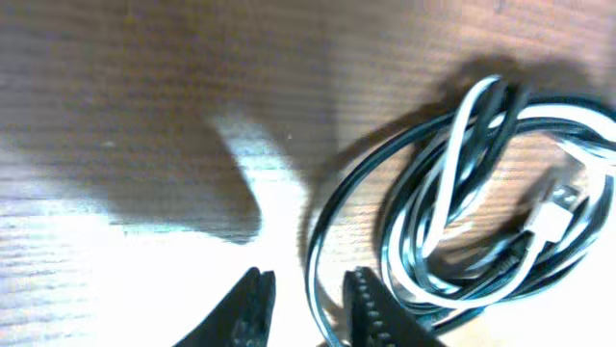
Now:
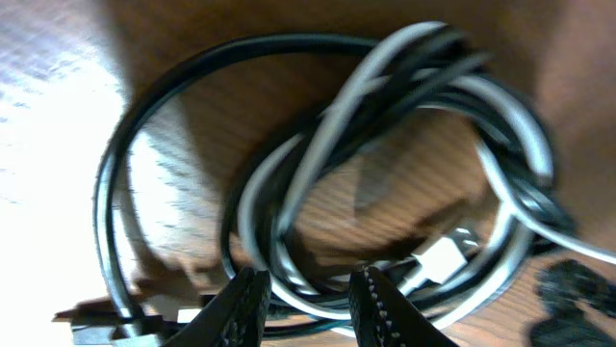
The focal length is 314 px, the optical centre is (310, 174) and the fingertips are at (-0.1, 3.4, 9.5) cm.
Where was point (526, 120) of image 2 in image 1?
[588, 112]
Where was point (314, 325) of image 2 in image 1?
[462, 315]
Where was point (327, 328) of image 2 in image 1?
[473, 315]
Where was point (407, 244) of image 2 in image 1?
[517, 220]
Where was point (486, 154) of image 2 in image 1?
[564, 143]
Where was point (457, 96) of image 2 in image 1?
[527, 123]
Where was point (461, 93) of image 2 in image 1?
[529, 120]
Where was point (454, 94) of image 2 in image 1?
[525, 122]
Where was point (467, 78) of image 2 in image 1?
[527, 108]
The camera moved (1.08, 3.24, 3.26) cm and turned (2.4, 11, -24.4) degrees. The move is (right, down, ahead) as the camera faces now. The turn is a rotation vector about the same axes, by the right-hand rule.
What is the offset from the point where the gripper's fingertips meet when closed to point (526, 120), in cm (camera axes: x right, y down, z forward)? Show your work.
In image 1: (588, 112)
Lens distortion: small
Without the rotation = (588, 112) rotated by (-2.4, -11, 24.4) degrees = (494, 225)
Disparity in y = 225 - 120 = 105 px
Pixels from centre = 225 - 174 = 51 px
Depth = (focal length × move down - pixels from centre × move ahead) / disparity = (314 × 3.24 - 51 × 3.26) / 105 = (1017.36 - 166.26) / 105 = 851.1 / 105 = 8.1 cm
Right of the camera = (x - centre x) × depth / focal length = (526 - 310) × 8.1 / 314 = 5.6 cm
Down from the camera = (y - centre y) × depth / focal length = (120 - 174) × 8.1 / 314 = -1.4 cm
Offset = (right, down, depth) - fingertips = (5.6, -1.4, 8.1) - (-0.1, 3.4, 9.5) = (5.7, -4.8, -1.4) cm
Between the fingers? no
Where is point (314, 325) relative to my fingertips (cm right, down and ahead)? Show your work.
In image 1: (462, 315)
Lens distortion: small
Without the rotation = (462, 315) rotated by (-2.4, -11, 24.4) degrees = (327, 360)
Disparity in y = 360 - 325 = 35 px
Pixels from centre = 360 - 174 = 186 px
Depth = (focal length × move down - pixels from centre × move ahead) / disparity = (314 × 3.24 - 186 × 3.26) / 35 = (1017.36 - 606.36) / 35 = 411 / 35 = 11.7 cm
Right of the camera = (x - centre x) × depth / focal length = (314 - 310) × 11.7 / 314 = 0.1 cm
Down from the camera = (y - centre y) × depth / focal length = (325 - 174) × 11.7 / 314 = 5.6 cm
Offset = (right, down, depth) - fingertips = (0.1, 5.6, 11.7) - (-0.1, 3.4, 9.5) = (0.2, 2.2, 2.2) cm
Between the fingers? no
